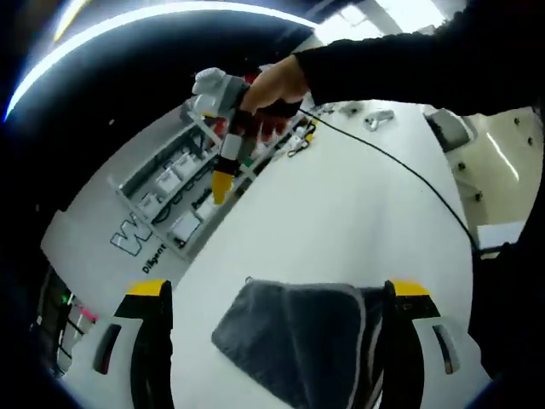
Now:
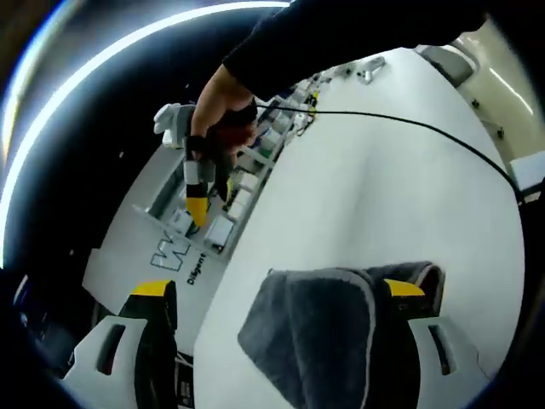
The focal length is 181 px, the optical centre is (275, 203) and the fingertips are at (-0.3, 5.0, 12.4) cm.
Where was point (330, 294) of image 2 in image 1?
[331, 304]
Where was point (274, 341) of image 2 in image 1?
[256, 342]
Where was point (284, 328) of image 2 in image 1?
[268, 331]
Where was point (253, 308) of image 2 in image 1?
[231, 311]
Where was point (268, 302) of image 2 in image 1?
[249, 306]
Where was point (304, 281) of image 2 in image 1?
[308, 291]
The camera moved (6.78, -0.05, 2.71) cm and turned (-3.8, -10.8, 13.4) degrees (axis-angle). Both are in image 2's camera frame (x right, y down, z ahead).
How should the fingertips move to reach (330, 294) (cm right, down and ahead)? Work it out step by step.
Match in image 1: (331, 304)
Lens distortion: too large to triangulate
Depth by eye ≈ 13.0 cm
Right of the camera ≈ 4.5 cm
Down from the camera ≈ 7.4 cm
From the fingertips = (right, down, depth) - fingertips = (4.5, 7.4, 13.0) - (-0.3, 5.0, 12.4) = (4.8, 2.4, 0.6) cm
Would the fingertips close on that exact spot? no
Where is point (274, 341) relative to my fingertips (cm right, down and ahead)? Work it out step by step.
Match in image 1: (256, 342)
Lens distortion: too large to triangulate
Depth by eye ≈ 22.1 cm
Right of the camera ≈ -0.1 cm
Down from the camera ≈ 21.3 cm
From the fingertips = (right, down, depth) - fingertips = (-0.1, 21.3, 22.1) - (-0.3, 5.0, 12.4) = (0.2, 16.3, 9.7) cm
Would the fingertips close on that exact spot? no
